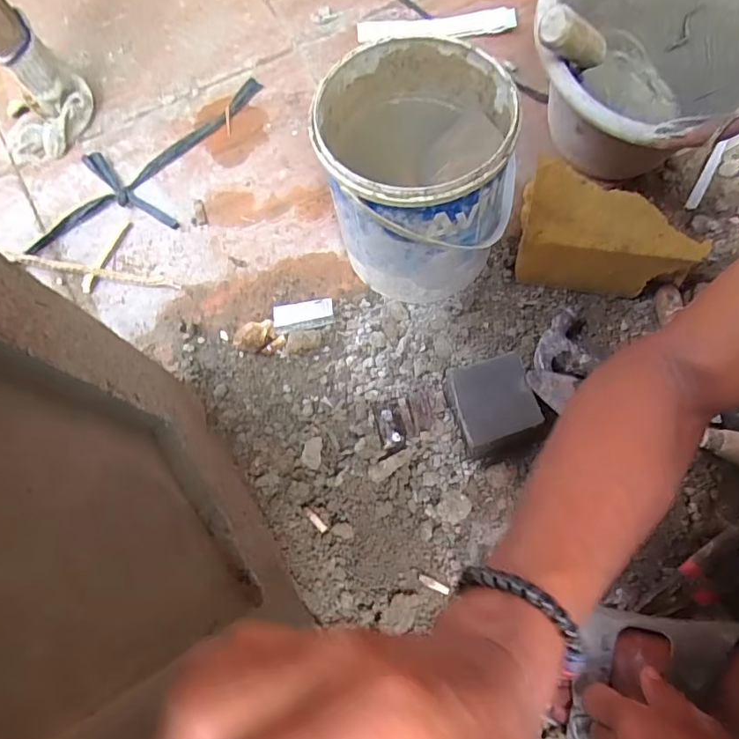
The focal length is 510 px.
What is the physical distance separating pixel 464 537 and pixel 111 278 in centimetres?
49.7

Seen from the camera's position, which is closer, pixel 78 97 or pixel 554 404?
pixel 554 404

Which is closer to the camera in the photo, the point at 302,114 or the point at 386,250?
the point at 386,250

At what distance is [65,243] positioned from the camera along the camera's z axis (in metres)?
0.650

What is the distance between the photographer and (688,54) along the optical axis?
58.9cm

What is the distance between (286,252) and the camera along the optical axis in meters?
0.636

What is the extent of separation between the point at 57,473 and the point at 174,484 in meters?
0.154

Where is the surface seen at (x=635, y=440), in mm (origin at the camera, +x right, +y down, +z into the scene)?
(146, 39, 267)

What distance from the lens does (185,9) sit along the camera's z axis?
73.9 centimetres

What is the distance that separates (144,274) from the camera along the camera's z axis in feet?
2.081

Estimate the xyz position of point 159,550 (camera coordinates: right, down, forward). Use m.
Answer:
(-0.129, 0.114, 0.322)

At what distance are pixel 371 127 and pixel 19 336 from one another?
0.400 meters

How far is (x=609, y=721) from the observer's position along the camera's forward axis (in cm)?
31.4

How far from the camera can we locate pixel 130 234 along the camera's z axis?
65.1 centimetres

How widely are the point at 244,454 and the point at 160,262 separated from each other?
26.0 centimetres

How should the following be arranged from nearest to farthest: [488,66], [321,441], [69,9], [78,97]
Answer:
[488,66] < [321,441] < [78,97] < [69,9]

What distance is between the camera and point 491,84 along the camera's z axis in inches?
18.95

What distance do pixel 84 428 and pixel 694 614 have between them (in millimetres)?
491

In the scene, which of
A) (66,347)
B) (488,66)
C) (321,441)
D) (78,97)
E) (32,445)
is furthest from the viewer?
(78,97)

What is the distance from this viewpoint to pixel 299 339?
575 millimetres

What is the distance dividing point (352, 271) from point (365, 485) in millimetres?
262

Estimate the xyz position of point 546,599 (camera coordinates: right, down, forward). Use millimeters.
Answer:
(74, 96, 202)

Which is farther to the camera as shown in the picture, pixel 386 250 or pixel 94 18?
pixel 94 18
